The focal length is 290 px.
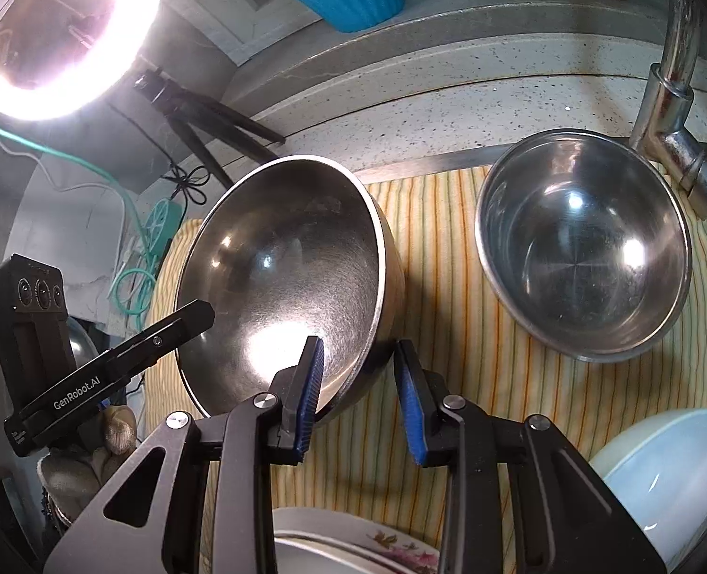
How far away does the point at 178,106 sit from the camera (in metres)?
0.184

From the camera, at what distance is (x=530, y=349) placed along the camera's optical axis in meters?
0.130

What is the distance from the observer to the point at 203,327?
153 millimetres

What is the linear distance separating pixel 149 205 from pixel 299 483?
60.6 cm

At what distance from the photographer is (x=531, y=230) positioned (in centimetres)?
11.9

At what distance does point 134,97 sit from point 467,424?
46.1 centimetres

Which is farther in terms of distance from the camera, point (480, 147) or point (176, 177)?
point (176, 177)

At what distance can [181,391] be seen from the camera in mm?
260

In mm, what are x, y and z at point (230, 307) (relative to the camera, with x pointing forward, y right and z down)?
(179, -80, 14)

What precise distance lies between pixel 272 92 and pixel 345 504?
39.1 centimetres

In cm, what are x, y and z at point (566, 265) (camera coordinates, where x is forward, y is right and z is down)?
(11.9, 10.8, -1.0)

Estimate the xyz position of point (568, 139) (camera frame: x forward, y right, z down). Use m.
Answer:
(0.096, 0.101, -0.068)

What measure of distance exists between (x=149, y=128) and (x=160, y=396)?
37.4 cm

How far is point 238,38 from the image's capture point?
0.888ft

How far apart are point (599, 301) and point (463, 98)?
223 mm

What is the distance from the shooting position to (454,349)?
15.0 centimetres

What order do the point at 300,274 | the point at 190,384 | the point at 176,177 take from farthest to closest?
the point at 176,177
the point at 300,274
the point at 190,384

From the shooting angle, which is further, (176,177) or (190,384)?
(176,177)

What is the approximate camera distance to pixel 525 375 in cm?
12.8

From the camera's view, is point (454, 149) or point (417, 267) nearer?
point (417, 267)

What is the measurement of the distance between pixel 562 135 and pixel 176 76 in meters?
0.386

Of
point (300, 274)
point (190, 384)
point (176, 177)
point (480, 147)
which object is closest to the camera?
point (190, 384)

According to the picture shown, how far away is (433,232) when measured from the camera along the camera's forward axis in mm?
175
